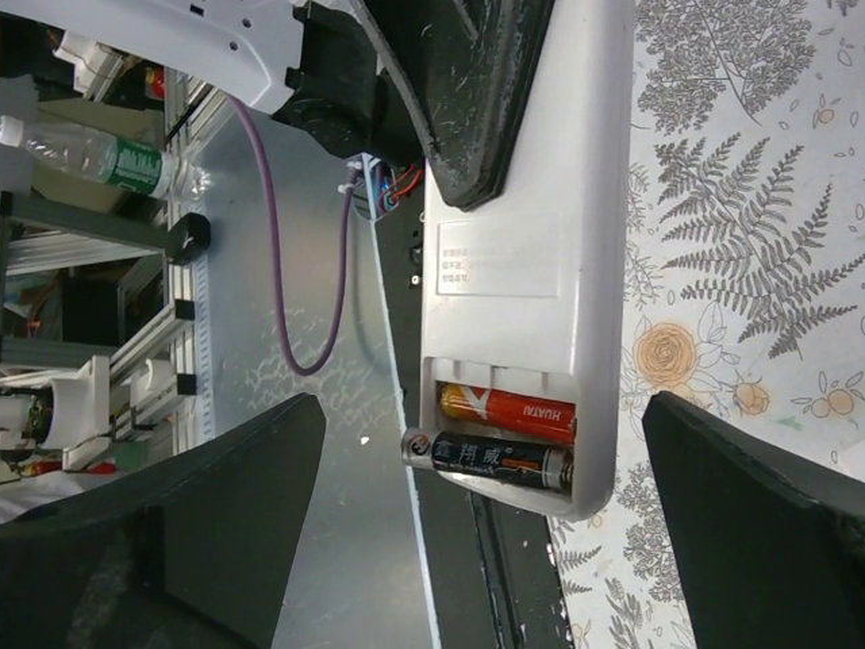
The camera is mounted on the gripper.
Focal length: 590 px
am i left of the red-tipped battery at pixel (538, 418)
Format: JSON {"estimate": true}
